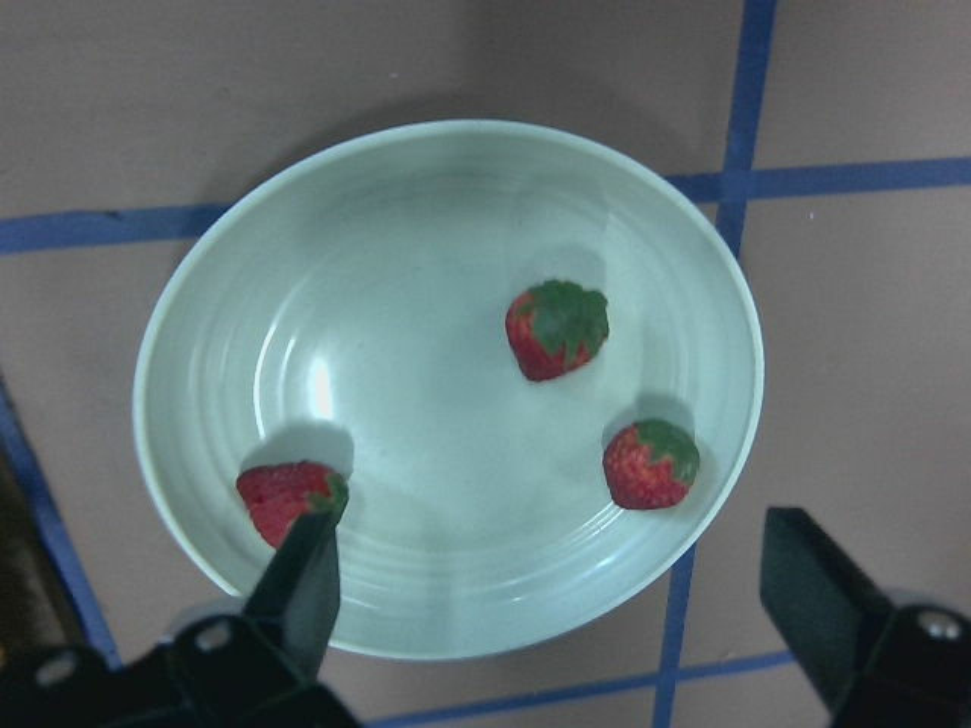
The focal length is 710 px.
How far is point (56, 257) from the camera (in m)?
0.205
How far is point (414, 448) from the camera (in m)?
0.249
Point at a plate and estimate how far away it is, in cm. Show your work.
Position in the image: (325, 326)
Endpoints: (148, 489), (748, 289)
Size in pixels = sqrt((748 - 148)**2 + (489 - 289)**2) = 632 px
Actual size ~ 19.2 cm
Distance from the camera = focal length * actual size / size in pixels = 710 * 19.2 / 632 = 21.6 cm
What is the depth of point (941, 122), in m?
0.230
